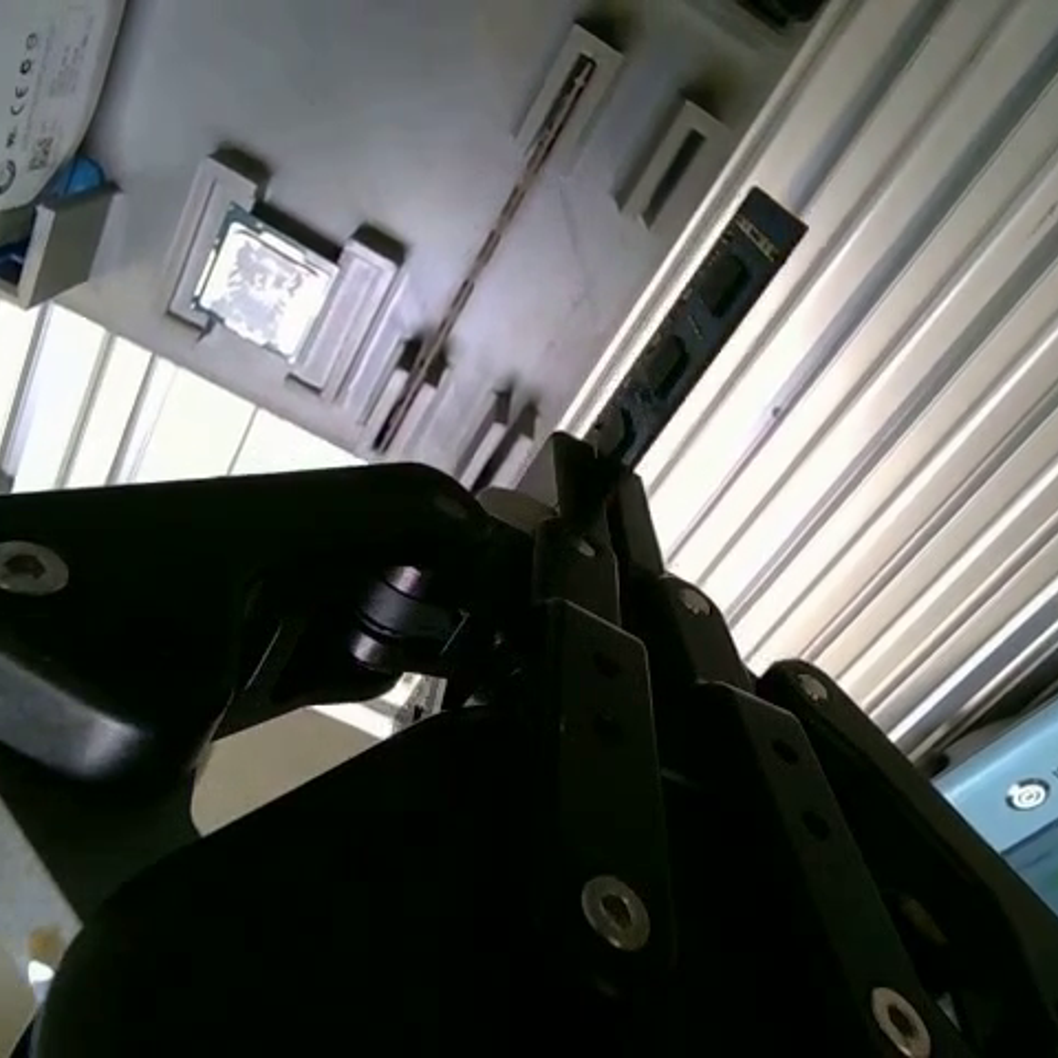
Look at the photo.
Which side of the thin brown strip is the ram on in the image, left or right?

right

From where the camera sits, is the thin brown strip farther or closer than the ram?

farther

